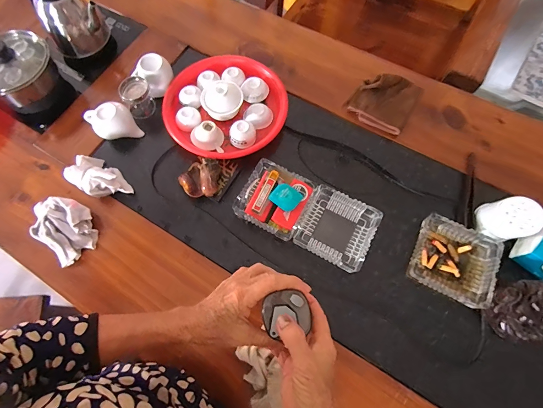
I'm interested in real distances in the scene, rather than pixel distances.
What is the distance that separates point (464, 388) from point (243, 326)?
15.11 inches

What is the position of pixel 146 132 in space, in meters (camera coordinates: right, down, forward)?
(-0.272, -0.155, 0.640)

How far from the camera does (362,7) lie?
1442mm

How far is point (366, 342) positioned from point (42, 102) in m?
0.804

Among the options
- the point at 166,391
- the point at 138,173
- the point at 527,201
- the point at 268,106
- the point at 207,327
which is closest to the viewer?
the point at 207,327

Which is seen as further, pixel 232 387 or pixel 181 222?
pixel 181 222

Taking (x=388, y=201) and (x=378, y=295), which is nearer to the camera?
(x=378, y=295)

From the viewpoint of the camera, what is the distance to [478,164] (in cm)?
64.4

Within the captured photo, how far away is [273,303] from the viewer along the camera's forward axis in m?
0.343

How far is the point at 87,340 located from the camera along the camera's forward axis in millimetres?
309

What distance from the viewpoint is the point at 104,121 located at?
22.66 inches

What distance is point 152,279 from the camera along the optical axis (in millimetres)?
561

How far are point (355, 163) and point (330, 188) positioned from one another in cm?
8.7

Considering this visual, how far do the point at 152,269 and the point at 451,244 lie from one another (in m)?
0.538

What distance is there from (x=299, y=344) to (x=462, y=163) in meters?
0.523

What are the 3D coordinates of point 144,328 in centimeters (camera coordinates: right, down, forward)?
(-13.8, 13.4, 32.6)

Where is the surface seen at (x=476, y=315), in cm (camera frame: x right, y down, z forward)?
(32.9, 18.0, 54.9)

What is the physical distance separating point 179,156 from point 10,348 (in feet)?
1.395

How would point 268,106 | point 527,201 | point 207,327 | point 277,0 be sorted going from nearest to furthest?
point 207,327 < point 527,201 < point 268,106 < point 277,0

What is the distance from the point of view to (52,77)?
0.620 metres

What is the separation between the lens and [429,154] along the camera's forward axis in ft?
2.145

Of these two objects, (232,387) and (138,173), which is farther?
(138,173)

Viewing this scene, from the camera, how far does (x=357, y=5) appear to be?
144.7cm
